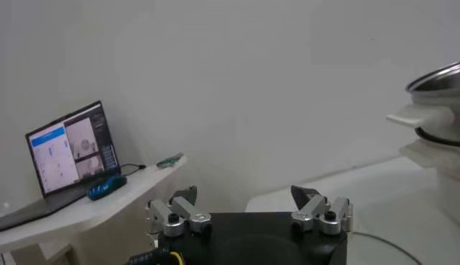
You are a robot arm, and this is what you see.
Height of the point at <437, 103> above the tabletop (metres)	0.201
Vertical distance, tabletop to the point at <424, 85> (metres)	0.206
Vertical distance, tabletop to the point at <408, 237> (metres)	0.000
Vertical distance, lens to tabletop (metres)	0.289
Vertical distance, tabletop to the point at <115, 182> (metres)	0.223
